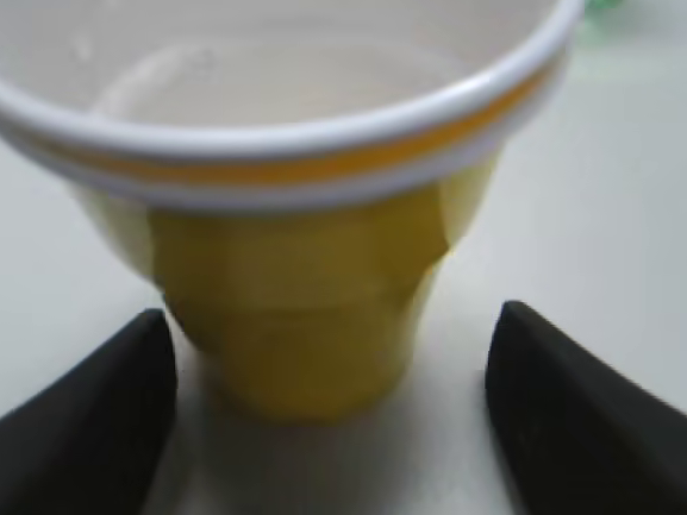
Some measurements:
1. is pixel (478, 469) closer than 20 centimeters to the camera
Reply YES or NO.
YES
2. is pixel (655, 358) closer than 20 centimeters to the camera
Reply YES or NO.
YES
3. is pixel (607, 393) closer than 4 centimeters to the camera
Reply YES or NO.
NO
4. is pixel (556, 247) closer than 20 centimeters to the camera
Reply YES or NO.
YES
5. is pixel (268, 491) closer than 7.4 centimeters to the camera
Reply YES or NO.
NO
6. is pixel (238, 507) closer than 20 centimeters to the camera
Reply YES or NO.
YES
